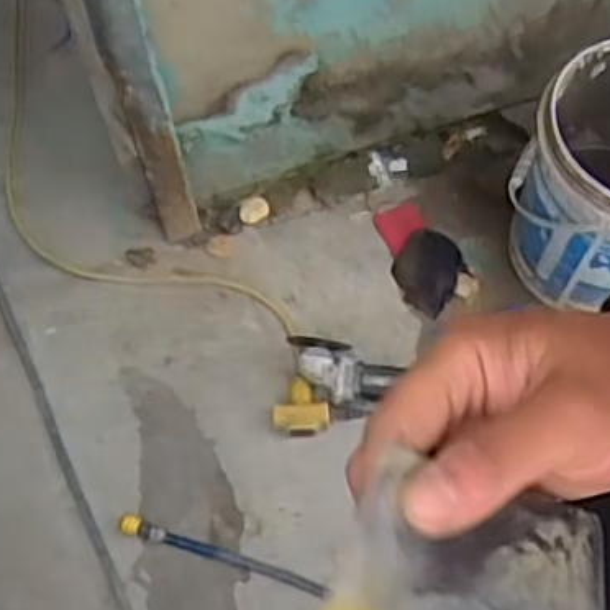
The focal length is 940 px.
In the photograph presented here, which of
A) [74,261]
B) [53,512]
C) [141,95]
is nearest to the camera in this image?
[141,95]

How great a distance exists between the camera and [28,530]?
53.75 inches

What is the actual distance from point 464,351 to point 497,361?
0.01 metres

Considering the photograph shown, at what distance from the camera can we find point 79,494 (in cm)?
139.3

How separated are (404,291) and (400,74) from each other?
33.9cm

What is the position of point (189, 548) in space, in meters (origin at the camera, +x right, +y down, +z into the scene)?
(-0.163, 0.344, 1.351)

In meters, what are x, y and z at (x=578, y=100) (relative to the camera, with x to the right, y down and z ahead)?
(0.408, -0.305, 1.378)

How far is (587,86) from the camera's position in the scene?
53.00 inches

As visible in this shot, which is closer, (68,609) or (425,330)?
(68,609)

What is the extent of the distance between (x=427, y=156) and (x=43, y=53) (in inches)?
28.73

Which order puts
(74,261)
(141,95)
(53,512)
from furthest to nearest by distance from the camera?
1. (74,261)
2. (53,512)
3. (141,95)

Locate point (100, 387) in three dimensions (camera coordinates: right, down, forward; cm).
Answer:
(-31.5, 12.7, 146.2)

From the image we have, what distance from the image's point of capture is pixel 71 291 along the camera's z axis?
1525mm

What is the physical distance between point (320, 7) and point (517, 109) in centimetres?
50.7

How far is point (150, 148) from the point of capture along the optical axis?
1.32m

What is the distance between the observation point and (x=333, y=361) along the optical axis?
1.39m

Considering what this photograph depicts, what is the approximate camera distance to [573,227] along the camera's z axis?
1.25m

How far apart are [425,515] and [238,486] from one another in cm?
113.2

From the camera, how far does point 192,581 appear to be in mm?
1334

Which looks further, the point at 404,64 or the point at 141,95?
the point at 404,64

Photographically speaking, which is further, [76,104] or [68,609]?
[76,104]

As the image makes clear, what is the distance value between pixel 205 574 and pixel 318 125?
700 mm

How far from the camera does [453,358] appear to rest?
31.6 centimetres
